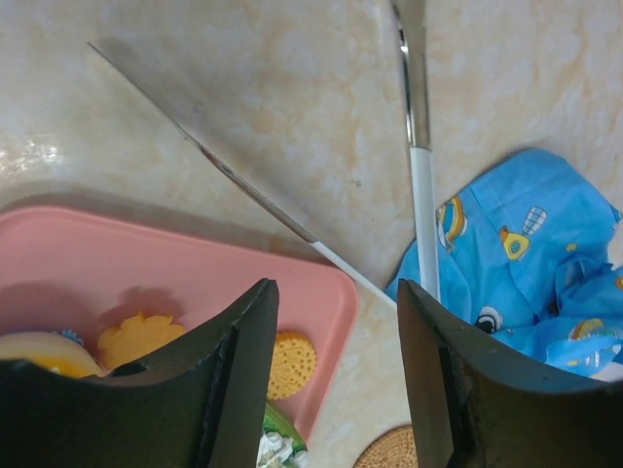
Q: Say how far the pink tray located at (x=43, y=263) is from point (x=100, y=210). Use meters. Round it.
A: 0.04 m.
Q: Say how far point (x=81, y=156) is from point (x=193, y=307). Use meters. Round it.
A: 0.10 m.
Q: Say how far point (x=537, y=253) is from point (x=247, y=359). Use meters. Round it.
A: 0.34 m.
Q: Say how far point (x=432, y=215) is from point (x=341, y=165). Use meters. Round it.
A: 0.09 m.
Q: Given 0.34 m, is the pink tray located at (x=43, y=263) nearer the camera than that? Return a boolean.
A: True
